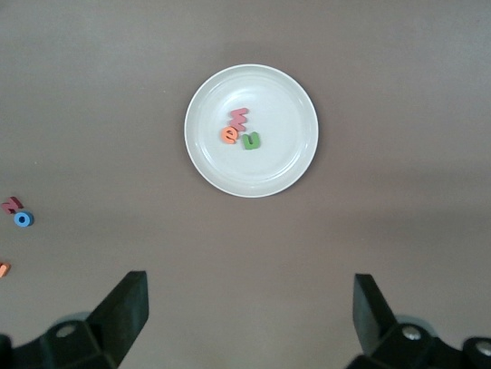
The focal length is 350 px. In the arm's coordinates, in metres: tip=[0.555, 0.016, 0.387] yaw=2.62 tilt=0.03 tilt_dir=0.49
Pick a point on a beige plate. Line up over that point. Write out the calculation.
Beige plate: at (284, 161)
Where the gripper would land: (271, 156)
Gap right in the image ≈ 0.019 m
Gap up in the image ≈ -0.009 m
Image right, in the arm's axes = (cos(yaw), sin(yaw)) = (cos(2.62), sin(2.62)) = (-0.867, 0.498)
Image up, in the arm's axes = (-sin(yaw), cos(yaw)) = (-0.498, -0.867)
Move = gap right · image right + gap up · image up = 0.019 · (-0.867, 0.498) + (-0.009) · (-0.498, -0.867) = (-0.012, 0.017) m
New position = tip + move = (0.555, 0.016) + (-0.012, 0.017) = (0.543, 0.033) m
Distance to move = √((-0.012)² + 0.017²) = 0.021 m
Lined up before moving (within 0.02 m)? 0.021 ≥ 0.02, so no
